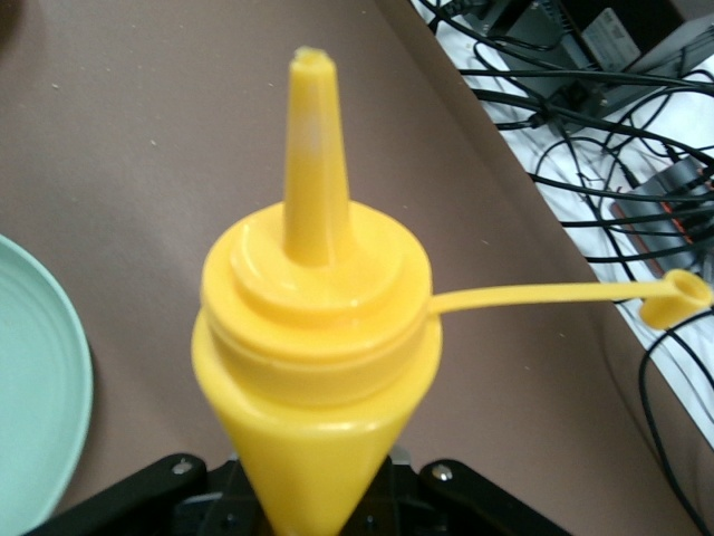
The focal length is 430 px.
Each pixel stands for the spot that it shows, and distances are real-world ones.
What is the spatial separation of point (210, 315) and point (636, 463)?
15.09 inches

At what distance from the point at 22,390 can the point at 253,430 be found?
0.213m

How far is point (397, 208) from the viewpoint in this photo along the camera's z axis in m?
0.336

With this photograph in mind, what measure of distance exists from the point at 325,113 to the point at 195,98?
28.0 centimetres

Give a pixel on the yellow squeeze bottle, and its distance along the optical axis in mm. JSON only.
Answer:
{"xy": [317, 335], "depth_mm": 73}

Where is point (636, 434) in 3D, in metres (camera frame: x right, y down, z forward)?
(0.223, 0.133, 0.344)

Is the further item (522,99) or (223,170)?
(522,99)

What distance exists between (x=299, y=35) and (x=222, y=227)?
186 mm

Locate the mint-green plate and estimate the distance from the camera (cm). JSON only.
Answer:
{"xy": [35, 391], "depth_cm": 22.1}

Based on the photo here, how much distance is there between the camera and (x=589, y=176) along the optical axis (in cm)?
41.9

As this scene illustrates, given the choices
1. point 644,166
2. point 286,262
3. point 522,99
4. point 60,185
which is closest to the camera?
point 286,262

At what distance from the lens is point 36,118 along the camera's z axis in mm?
270

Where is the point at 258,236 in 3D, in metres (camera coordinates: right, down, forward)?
(-0.019, -0.006, 0.079)

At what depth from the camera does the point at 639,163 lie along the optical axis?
44.6cm

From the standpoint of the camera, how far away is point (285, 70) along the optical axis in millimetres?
342

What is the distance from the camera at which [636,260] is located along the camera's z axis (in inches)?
15.58

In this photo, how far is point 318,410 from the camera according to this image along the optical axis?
0.079 metres

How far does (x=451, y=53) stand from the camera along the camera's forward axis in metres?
0.413

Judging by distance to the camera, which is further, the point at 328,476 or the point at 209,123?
the point at 209,123
